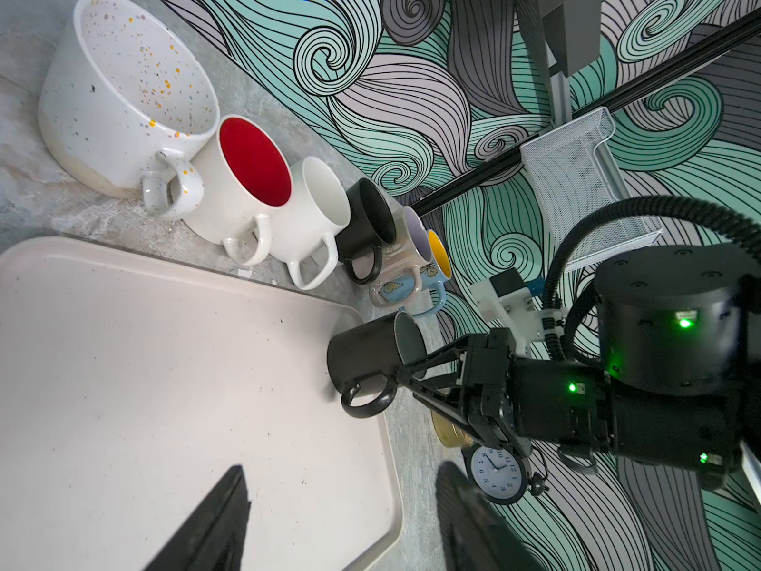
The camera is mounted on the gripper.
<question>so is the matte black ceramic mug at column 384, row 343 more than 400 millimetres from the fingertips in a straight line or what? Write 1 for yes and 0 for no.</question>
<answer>0</answer>
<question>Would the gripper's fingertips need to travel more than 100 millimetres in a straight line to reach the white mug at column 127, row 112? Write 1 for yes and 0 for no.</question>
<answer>1</answer>
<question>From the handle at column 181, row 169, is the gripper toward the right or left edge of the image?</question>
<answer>Right</answer>
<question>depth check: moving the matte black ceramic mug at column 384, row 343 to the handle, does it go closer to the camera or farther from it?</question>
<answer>Closer</answer>
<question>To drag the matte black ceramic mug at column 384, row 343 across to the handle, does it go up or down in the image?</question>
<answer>Up</answer>
